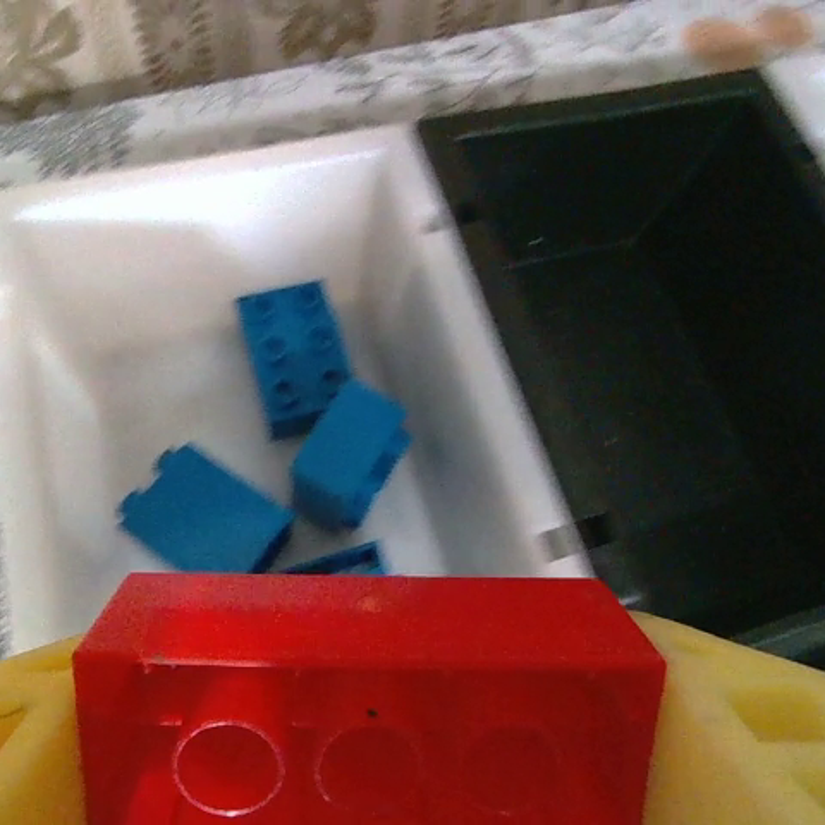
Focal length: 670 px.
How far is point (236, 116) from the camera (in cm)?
28.7
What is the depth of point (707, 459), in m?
0.243
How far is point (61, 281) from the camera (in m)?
0.192
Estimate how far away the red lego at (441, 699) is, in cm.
6.8
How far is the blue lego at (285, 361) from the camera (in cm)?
22.3
